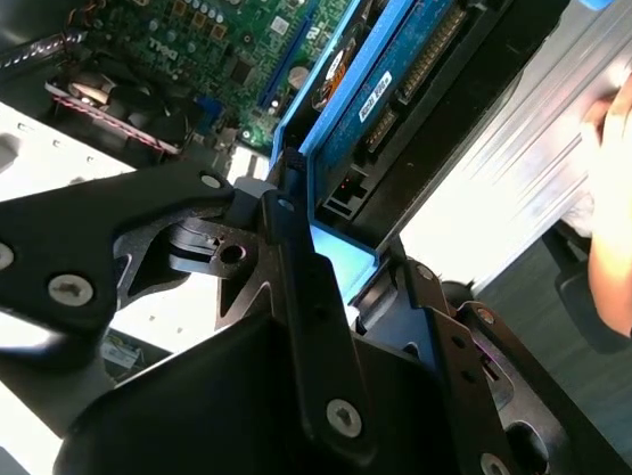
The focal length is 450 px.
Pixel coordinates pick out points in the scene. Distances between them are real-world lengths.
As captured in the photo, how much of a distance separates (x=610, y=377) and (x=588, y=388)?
0.098 m

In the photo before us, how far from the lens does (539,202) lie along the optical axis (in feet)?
1.650

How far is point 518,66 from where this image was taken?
0.110 m

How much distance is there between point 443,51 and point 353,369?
82mm

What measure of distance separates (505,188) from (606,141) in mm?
102

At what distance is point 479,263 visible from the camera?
55.0 centimetres

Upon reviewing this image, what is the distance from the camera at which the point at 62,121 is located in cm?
28.5

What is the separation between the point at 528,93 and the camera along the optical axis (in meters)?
0.436

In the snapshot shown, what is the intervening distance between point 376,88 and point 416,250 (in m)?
0.426

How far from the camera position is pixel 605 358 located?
1786 millimetres

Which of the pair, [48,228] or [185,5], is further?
[185,5]

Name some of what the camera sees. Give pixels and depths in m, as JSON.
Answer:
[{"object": "green motherboard", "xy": [227, 30], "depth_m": 0.386}, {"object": "disk", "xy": [396, 88], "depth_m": 0.119}]

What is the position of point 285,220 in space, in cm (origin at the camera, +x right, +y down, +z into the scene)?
(-0.8, -0.4, 11.1)

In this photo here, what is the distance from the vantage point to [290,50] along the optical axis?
1.296 ft

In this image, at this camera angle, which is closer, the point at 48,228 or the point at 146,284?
the point at 48,228

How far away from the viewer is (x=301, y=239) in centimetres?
10.4

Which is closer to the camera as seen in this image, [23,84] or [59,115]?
[59,115]

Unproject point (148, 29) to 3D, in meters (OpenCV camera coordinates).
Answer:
(-0.145, -0.180, 0.381)
